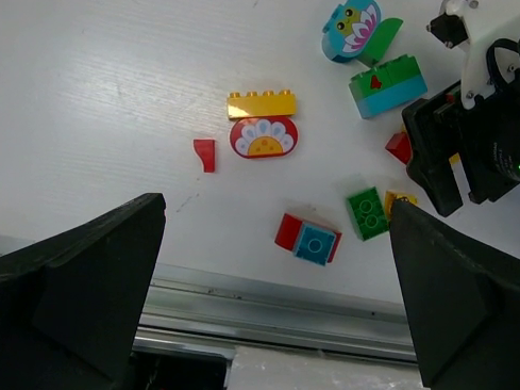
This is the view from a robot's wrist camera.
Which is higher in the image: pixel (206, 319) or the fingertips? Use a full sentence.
In the image, the fingertips appear higher than pixel (206, 319).
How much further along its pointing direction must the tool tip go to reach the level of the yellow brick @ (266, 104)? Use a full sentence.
Measured along the approach axis, the fingertips are short of the yellow brick @ (266, 104) by 0.204 metres.
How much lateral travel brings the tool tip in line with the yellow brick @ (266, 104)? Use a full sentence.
I need to move sideways to line up with the yellow brick @ (266, 104), and the move is 0.019 metres left.
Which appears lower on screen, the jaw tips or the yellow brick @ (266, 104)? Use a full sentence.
In the picture, the jaw tips appear lower than the yellow brick @ (266, 104).
